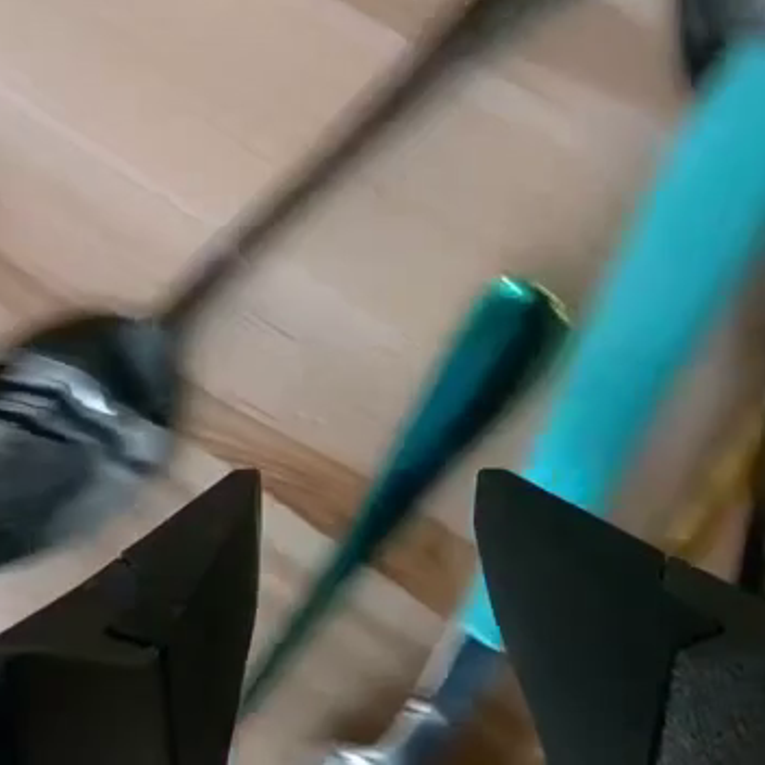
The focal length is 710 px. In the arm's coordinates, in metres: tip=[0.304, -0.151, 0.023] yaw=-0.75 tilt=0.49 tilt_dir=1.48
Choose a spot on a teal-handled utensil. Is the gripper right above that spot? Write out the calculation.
Teal-handled utensil: pixel (700, 244)
Spot straight below the gripper: (416, 479)
Error right in the picture ≈ 0.050 m
Error up in the picture ≈ 0.041 m
Picture right, in the arm's axes = (cos(yaw), sin(yaw)) = (cos(-0.75), sin(-0.75)) = (0.732, -0.682)
Picture up, in the arm's axes = (-sin(yaw), cos(yaw)) = (0.682, 0.732)
Move = error right · picture right + error up · picture up = 0.050 · (0.732, -0.682) + 0.041 · (0.682, 0.732) = (0.065, -0.004) m
Target = tip + move = (0.304, -0.151) + (0.065, -0.004) = (0.369, -0.155) m
Length of the move = √(0.065² + (-0.004)²) = 0.065 m
Lined up (within 0.02 m)? 0.065 ≥ 0.02, so no
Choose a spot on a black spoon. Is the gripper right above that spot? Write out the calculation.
Black spoon: pixel (16, 442)
Spot straight below the gripper: (416, 479)
Error right in the picture ≈ -0.076 m
Error up in the picture ≈ 0.007 m
Picture right, in the arm's axes = (cos(yaw), sin(yaw)) = (cos(-0.75), sin(-0.75)) = (0.732, -0.682)
Picture up, in the arm's axes = (-sin(yaw), cos(yaw)) = (0.682, 0.732)
Move = error right · picture right + error up · picture up = -0.076 · (0.732, -0.682) + 0.007 · (0.682, 0.732) = (-0.051, 0.057) m
Target = tip + move = (0.304, -0.151) + (-0.051, 0.057) = (0.253, -0.094) m
Length of the move = √((-0.051)² + 0.057²) = 0.076 m
Lined up (within 0.02 m)? 0.076 ≥ 0.02, so no
